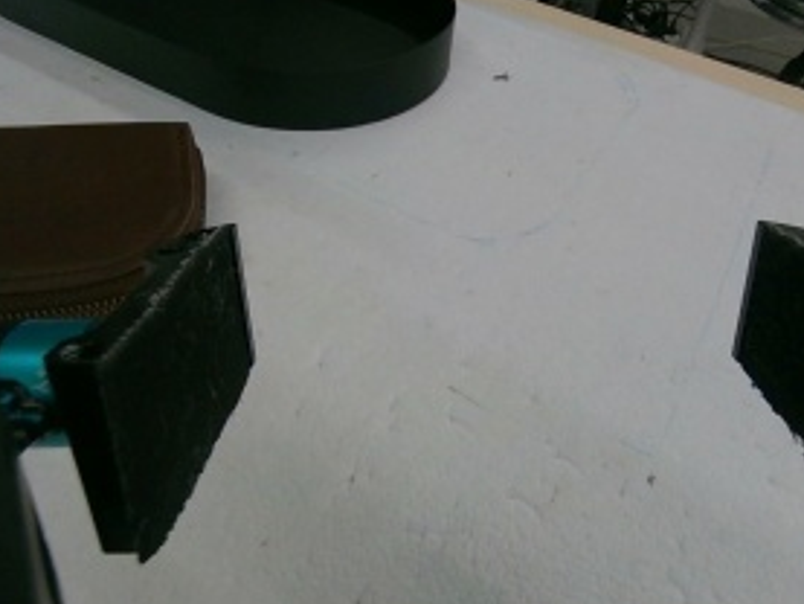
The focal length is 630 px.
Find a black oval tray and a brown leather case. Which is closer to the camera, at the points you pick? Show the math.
Black oval tray: at (291, 36), depth ≈ 35.1 cm
Brown leather case: at (1, 222), depth ≈ 19.2 cm
Depths: 19.2 < 35.1
Closer to the camera: brown leather case
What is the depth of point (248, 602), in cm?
15.1
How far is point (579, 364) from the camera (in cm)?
21.0
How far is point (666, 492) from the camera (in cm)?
18.1
